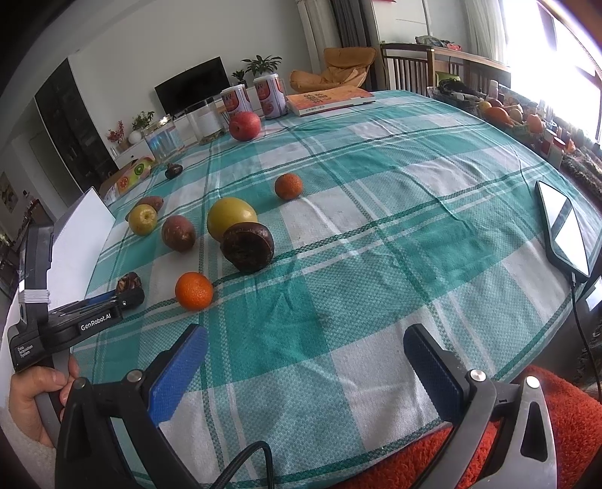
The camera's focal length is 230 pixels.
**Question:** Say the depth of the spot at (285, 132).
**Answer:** 41.8 cm

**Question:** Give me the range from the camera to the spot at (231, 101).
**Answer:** 44.4 cm

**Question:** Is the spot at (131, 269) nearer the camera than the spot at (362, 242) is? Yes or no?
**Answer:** no

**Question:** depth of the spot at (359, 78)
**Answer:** 137.6 cm

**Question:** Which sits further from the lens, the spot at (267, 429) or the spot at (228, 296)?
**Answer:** the spot at (228, 296)

